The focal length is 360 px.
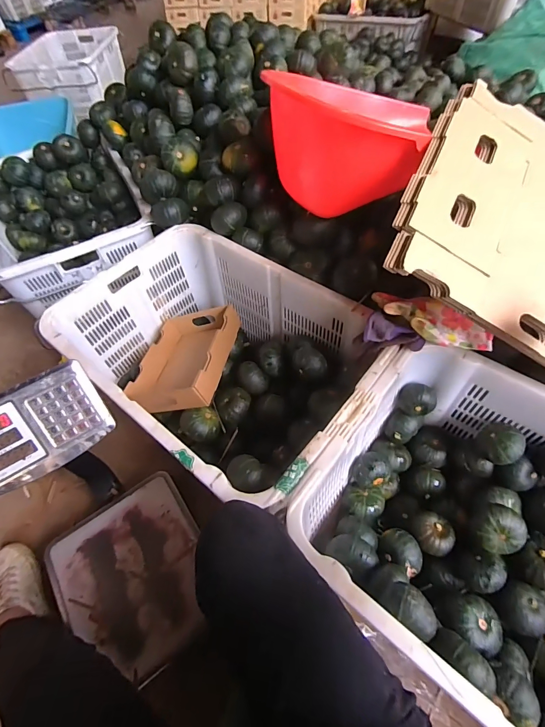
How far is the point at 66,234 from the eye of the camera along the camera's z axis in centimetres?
116.9

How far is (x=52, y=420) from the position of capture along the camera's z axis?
63.4 cm

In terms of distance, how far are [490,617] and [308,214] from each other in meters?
0.823

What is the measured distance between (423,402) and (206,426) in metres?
0.468

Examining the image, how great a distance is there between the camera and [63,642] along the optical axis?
0.502 metres

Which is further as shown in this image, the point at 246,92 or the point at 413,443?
the point at 246,92

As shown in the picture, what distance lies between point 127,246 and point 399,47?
173.4 centimetres

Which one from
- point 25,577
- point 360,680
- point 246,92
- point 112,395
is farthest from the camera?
point 246,92

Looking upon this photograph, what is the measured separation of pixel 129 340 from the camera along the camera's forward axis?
0.978 m

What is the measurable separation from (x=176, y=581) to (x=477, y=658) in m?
0.515

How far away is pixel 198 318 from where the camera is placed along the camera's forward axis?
103.9cm

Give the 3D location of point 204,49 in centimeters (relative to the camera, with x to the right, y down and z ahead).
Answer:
(-19.5, -89.5, 101.5)

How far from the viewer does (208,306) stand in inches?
43.66

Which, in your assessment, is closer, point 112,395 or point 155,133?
point 112,395

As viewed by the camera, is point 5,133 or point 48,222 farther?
point 5,133

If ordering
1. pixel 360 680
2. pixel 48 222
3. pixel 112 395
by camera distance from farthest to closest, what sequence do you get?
pixel 48 222, pixel 112 395, pixel 360 680

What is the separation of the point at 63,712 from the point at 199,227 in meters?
0.927

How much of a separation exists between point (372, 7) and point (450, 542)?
2.461 meters

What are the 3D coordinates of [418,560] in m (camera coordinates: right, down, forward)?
(0.272, 0.367, 0.662)

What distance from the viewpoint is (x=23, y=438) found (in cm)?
61.6

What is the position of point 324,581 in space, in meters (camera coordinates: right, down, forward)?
(0.065, 0.272, 0.444)

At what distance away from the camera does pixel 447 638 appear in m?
0.521

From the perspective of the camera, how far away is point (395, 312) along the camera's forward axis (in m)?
0.620
